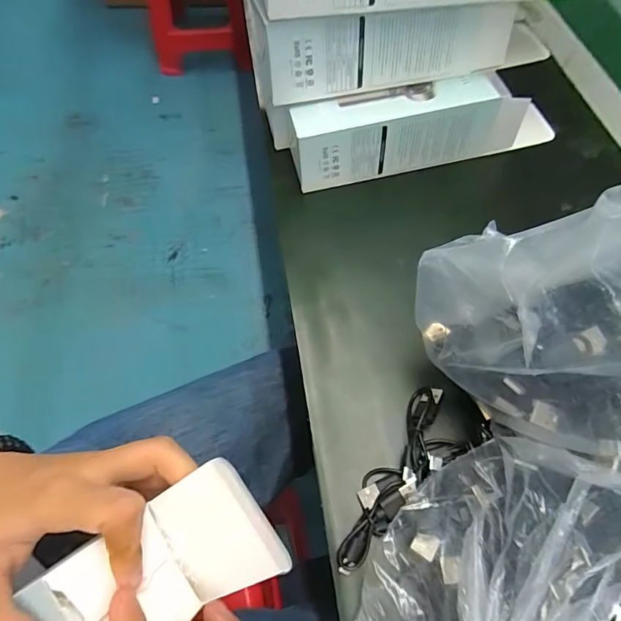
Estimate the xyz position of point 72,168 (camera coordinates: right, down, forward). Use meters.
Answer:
(-0.796, -0.473, 1.473)

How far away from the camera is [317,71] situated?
32.8cm

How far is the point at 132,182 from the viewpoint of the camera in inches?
56.32

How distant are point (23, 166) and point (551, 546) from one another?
1768mm

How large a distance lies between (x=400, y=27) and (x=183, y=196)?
3.883ft

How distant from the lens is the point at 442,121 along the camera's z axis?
0.352m

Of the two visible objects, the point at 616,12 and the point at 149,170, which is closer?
the point at 616,12

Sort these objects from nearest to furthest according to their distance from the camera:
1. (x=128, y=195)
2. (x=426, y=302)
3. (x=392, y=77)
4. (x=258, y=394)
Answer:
(x=426, y=302) → (x=392, y=77) → (x=258, y=394) → (x=128, y=195)

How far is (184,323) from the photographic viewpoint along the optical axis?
1.181 metres

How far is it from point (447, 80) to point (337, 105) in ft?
0.302

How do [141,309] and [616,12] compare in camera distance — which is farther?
[141,309]

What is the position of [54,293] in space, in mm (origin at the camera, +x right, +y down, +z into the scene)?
(-709, -48, 1222)

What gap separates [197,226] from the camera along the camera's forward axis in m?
1.331

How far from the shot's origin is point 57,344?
1.171 metres

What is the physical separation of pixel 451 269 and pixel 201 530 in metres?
0.182

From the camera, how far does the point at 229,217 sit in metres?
1.339

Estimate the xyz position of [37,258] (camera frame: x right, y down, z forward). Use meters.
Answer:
(-0.797, -0.153, 1.290)

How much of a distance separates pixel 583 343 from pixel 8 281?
55.88 inches

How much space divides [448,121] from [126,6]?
2078mm

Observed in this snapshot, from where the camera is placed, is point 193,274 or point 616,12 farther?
point 193,274

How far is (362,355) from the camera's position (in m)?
0.316

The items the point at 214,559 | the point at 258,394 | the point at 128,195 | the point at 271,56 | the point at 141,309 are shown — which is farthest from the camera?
the point at 128,195

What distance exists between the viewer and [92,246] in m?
1.295
